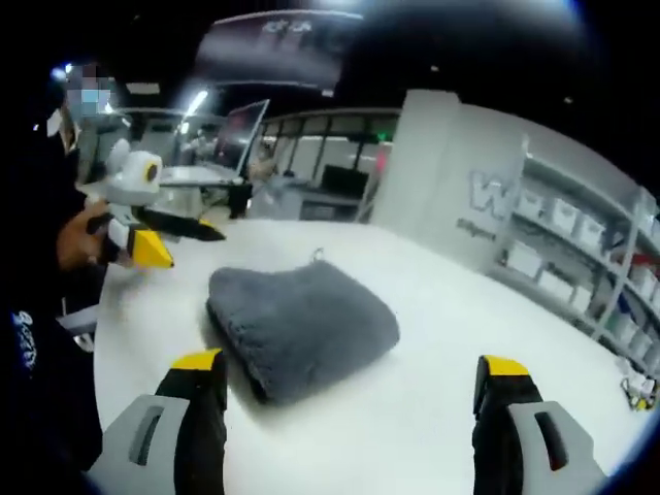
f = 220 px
Estimate the distance between the camera and the surface at 259,199.
[1] 2.5 m [2] 1.1 m [3] 1.6 m
-> [1] 2.5 m
Estimate the distance between the camera and the surface at 435,229.
[1] 3.7 m [2] 2.6 m [3] 5.2 m
-> [2] 2.6 m
Estimate the distance between the camera and the surface at 428,315.
[1] 0.4 m [2] 0.3 m [3] 0.2 m [4] 0.6 m
-> [1] 0.4 m
Estimate the distance between the camera and the surface at 479,238.
[1] 2.2 m [2] 1.2 m
-> [1] 2.2 m
Estimate the distance between the camera and the surface at 271,133.
[1] 9.2 m [2] 2.9 m [3] 1.6 m [4] 5.2 m
-> [4] 5.2 m
Which has the larger depth value, the surface at 329,297 or the surface at 272,430?
[1] the surface at 329,297 [2] the surface at 272,430
-> [1] the surface at 329,297
For the log: distance between the surface at 435,229 and the surface at 329,297?
[1] 0.6 m [2] 2.6 m [3] 1.0 m [4] 1.6 m
-> [2] 2.6 m
